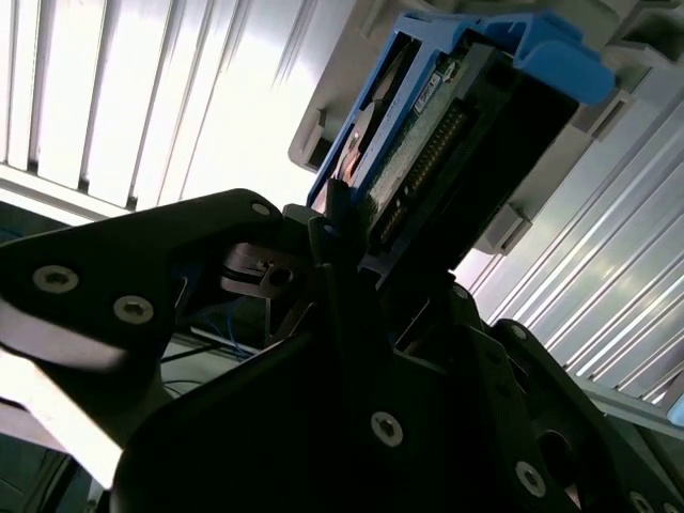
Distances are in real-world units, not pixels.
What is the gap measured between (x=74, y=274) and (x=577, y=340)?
0.489 m

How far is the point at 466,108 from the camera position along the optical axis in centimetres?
10.1

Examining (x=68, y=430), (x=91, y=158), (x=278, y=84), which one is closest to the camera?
(x=68, y=430)

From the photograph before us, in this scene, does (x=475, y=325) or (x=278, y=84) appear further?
(x=278, y=84)

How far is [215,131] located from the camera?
0.327m

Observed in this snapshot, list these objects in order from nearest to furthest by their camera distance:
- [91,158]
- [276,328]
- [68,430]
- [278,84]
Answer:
[68,430], [276,328], [278,84], [91,158]

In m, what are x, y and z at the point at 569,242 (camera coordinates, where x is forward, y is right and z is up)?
(0.384, 0.208, 0.011)

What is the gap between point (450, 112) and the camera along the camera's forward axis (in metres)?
0.104

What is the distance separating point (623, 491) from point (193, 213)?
106 millimetres

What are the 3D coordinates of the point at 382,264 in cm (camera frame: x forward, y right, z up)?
(12.3, 1.2, -0.3)

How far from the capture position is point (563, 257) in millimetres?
392

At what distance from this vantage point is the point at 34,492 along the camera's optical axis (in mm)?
911

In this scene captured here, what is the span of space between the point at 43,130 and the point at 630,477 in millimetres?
401

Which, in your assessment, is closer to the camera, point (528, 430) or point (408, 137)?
point (528, 430)

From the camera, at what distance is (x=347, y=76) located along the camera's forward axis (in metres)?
0.296

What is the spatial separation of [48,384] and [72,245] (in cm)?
2.4

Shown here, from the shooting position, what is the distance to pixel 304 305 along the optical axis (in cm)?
10.2

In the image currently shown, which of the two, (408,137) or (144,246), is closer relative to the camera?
(144,246)

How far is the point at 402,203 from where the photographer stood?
0.115m

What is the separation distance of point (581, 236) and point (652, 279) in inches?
3.84

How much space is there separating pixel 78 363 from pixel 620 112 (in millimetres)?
350

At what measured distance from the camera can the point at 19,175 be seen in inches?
13.43

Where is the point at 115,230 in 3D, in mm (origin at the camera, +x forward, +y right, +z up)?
(84, -45, 5)
